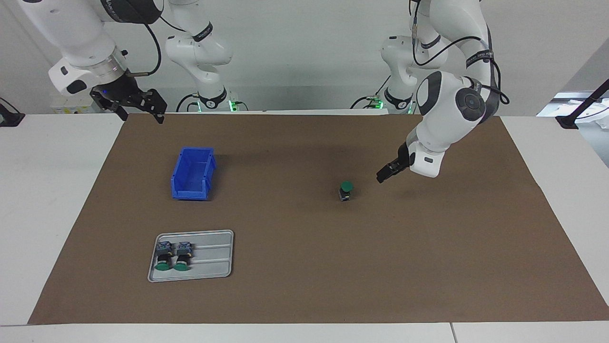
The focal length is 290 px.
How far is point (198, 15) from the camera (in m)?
0.99
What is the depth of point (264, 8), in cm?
148.5
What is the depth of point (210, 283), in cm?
84.1
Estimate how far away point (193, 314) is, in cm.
78.9
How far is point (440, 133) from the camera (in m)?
0.63
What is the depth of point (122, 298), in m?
0.81
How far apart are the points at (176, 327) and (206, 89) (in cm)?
88.4
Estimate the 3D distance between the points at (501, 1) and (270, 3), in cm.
118.2
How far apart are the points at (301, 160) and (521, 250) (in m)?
0.77
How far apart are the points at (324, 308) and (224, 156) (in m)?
0.64
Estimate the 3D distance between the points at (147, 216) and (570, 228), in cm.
139.2
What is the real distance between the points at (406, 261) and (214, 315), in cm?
57.1
